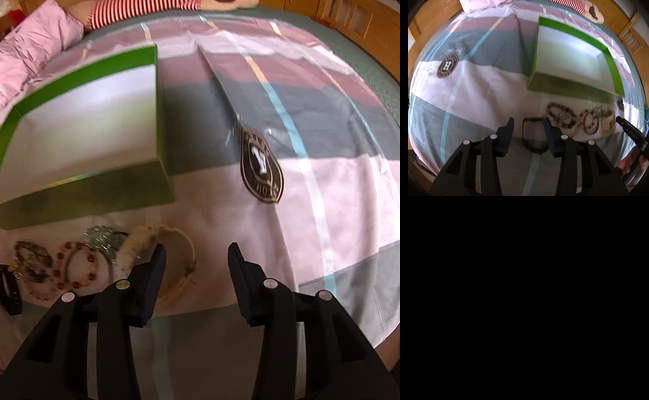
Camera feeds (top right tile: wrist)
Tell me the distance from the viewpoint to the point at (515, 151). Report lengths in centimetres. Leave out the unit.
15.0

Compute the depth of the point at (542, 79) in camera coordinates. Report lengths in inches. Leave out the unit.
5.6

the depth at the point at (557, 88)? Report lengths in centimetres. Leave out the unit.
16.3

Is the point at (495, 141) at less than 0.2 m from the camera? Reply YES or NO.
YES

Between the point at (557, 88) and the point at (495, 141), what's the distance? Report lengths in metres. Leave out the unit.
0.135

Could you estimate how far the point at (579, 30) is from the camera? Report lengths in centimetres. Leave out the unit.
20.2

